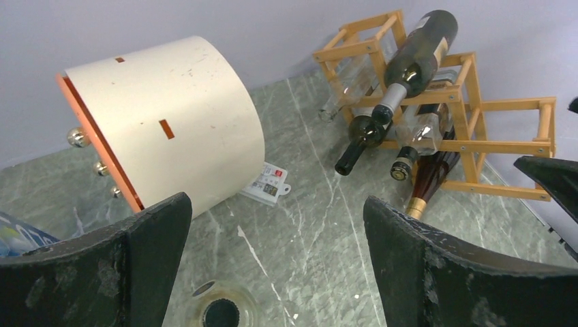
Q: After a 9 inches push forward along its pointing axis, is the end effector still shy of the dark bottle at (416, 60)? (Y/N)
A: Y
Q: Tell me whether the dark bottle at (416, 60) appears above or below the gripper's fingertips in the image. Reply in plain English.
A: The dark bottle at (416, 60) appears above the gripper's fingertips in the image.
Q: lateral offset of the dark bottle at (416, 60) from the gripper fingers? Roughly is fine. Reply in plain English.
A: Roughly 8 inches right for the dark bottle at (416, 60).
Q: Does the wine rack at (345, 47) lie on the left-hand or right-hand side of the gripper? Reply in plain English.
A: Right, that's it.
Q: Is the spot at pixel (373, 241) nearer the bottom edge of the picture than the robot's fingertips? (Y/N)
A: Y.
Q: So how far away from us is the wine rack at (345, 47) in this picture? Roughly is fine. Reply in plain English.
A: 20 inches from the camera.
